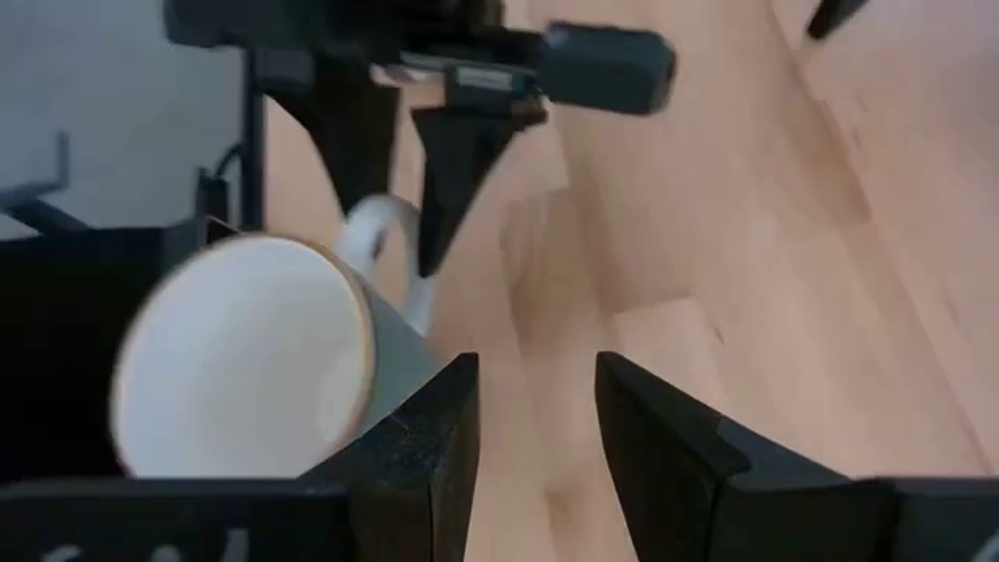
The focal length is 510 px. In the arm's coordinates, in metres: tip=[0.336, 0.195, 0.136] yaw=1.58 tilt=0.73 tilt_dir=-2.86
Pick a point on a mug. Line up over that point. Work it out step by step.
Mug: pixel (252, 367)
Going straight down, the gripper lands at: (589, 423)
Error right in the image: about -0.098 m
Error up in the image: about 0.010 m
Image right, in the arm's axes = (cos(yaw), sin(yaw)) = (cos(1.58), sin(1.58)) = (-0.009, 1.000)
Image up, in the arm's axes = (-sin(yaw), cos(yaw)) = (-1.000, -0.009)
Move = error right * image right + error up * image up = -0.098 * (-0.009, 1.000) + 0.010 * (-1.000, -0.009) = (-0.009, -0.098) m
Target = tip + move = (0.336, 0.195) + (-0.009, -0.098) = (0.327, 0.097) m
Distance to move = sqrt((-0.009)^2 + (-0.098)^2) = 0.098 m
Lined up before the move (within 0.02 m)? 0.098 >= 0.02, so no
